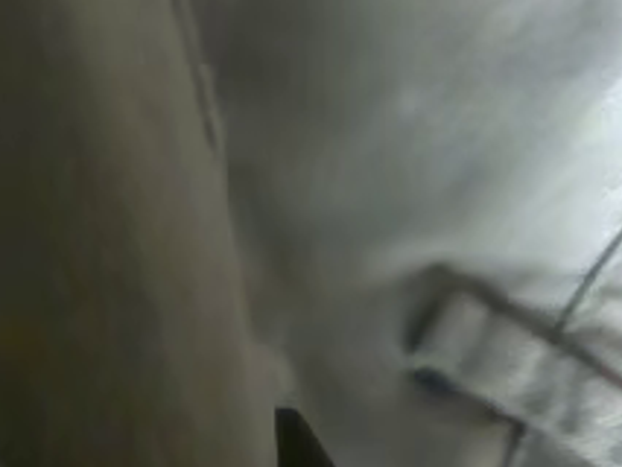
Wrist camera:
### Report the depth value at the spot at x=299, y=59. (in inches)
5 in.

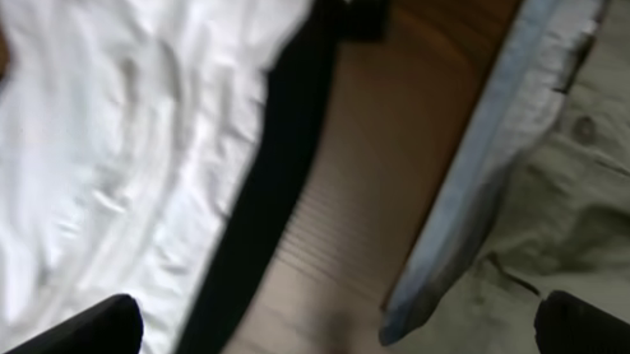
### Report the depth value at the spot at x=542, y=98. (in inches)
10 in.

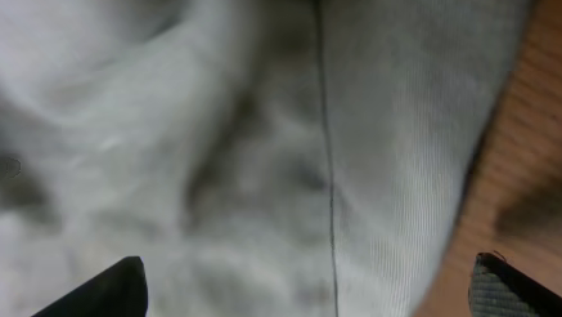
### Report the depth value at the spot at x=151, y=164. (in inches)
5 in.

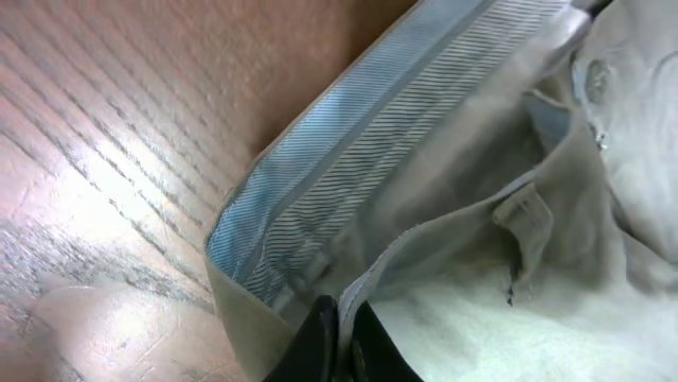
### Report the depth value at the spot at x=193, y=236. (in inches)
5 in.

